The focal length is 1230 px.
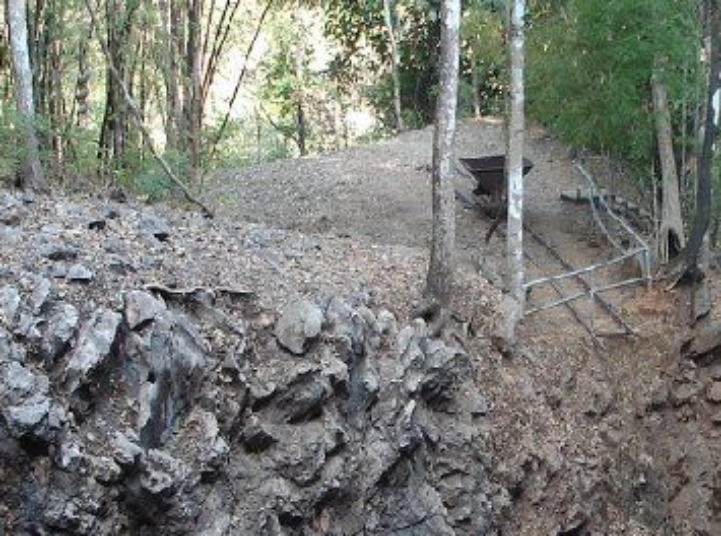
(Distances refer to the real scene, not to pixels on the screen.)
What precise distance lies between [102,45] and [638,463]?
7914 mm

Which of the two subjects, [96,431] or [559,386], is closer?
[96,431]

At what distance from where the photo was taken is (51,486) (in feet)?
25.1

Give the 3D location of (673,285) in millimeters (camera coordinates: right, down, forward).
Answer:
(3987, 206, 15450)

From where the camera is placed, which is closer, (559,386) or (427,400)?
(427,400)

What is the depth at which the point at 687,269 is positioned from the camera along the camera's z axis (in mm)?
15481

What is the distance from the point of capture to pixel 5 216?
1011 centimetres

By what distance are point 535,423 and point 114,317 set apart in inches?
190

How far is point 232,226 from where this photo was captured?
12.5m

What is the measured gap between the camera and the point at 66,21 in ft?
50.4

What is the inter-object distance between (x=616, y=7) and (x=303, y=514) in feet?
28.0

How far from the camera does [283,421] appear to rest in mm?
9299

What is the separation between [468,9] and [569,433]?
1060cm

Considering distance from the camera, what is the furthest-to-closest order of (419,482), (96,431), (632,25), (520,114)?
(632,25)
(520,114)
(419,482)
(96,431)

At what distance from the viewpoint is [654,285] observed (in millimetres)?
15498

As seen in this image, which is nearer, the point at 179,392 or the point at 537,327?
the point at 179,392

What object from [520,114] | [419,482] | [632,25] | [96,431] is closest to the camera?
[96,431]

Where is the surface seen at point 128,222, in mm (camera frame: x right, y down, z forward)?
(-1952, -371, 11021)

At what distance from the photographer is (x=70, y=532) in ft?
25.0

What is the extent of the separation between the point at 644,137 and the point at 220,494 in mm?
9915

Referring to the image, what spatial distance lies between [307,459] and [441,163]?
3.58m

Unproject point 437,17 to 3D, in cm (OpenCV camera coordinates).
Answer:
(150, -472, 2383)

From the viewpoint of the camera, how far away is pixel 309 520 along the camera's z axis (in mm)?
9153
